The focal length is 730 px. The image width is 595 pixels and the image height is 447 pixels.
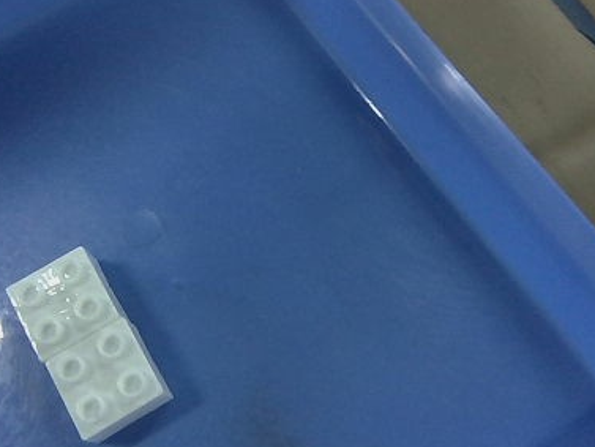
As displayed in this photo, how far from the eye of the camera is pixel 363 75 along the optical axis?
1.012 ft

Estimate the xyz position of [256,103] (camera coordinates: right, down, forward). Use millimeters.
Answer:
(-18, -52, 315)

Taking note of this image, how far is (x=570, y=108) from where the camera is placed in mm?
311

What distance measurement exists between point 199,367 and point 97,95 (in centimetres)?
12.8

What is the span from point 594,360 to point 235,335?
5.36 inches

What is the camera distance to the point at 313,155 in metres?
0.307

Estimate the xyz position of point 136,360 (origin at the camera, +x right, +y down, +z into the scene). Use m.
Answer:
(-0.058, 0.050, 0.264)

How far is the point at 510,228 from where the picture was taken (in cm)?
28.4

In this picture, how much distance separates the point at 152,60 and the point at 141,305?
110 millimetres

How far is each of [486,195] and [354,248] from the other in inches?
2.20

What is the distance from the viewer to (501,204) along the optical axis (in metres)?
0.280

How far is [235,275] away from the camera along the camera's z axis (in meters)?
0.294

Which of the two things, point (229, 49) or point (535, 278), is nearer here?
point (535, 278)

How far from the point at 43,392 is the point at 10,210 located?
7.7cm

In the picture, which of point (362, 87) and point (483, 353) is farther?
point (362, 87)

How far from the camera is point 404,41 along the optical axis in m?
0.280

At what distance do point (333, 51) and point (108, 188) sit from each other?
113 mm

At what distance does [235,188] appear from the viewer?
0.998ft

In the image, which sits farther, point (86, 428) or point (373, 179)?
point (373, 179)

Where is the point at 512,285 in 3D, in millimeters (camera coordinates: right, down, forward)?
(84, 24, 288)

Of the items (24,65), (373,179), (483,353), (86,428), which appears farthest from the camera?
(24,65)

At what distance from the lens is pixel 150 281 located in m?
0.294

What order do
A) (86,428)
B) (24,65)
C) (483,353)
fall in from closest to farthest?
1. (86,428)
2. (483,353)
3. (24,65)
